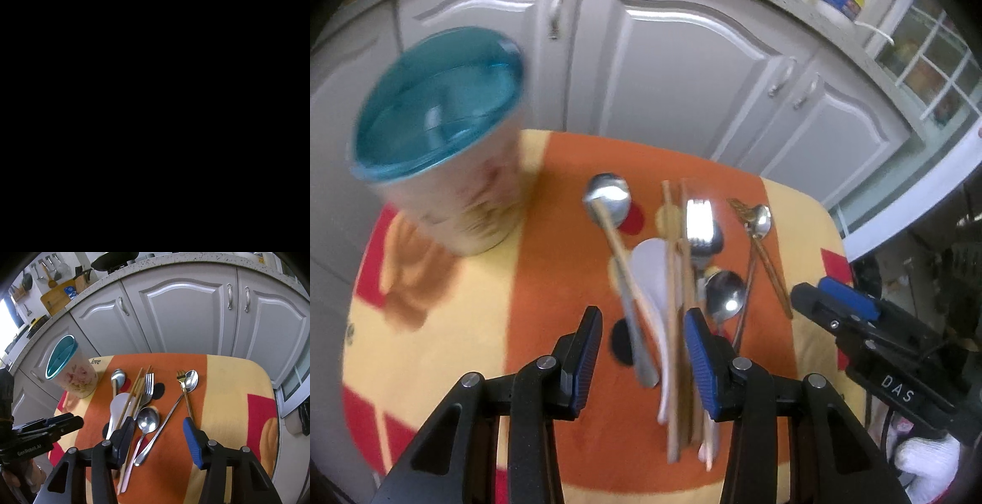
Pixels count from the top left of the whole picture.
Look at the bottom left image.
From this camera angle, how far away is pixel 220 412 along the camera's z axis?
0.174 metres

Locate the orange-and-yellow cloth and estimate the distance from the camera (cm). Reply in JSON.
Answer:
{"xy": [228, 387], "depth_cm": 19.1}

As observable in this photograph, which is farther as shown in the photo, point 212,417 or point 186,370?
point 186,370

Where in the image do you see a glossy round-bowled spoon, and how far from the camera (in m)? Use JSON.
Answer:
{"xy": [148, 420], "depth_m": 0.181}

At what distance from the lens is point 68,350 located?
25.6cm

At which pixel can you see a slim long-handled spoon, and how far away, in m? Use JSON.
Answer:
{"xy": [191, 379], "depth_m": 0.211}

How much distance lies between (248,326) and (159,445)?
535 mm

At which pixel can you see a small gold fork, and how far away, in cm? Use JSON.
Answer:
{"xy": [180, 376], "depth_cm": 22.3}

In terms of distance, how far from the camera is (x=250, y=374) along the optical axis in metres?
0.189

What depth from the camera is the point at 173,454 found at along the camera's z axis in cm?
16.1

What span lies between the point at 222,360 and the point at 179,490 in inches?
10.22

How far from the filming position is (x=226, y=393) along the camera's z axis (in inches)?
7.38

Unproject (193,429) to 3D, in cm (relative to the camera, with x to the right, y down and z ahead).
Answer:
(3.2, 3.3, 9.4)

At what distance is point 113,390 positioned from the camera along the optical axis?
0.254 meters

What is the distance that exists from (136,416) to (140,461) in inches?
3.04

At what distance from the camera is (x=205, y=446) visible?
0.072 meters

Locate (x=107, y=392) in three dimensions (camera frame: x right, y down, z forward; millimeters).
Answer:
(-117, 7, 270)

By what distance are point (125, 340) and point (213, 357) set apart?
554mm

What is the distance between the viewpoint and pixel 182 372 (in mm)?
238

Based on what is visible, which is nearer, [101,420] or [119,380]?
[101,420]

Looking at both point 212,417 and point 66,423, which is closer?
point 66,423
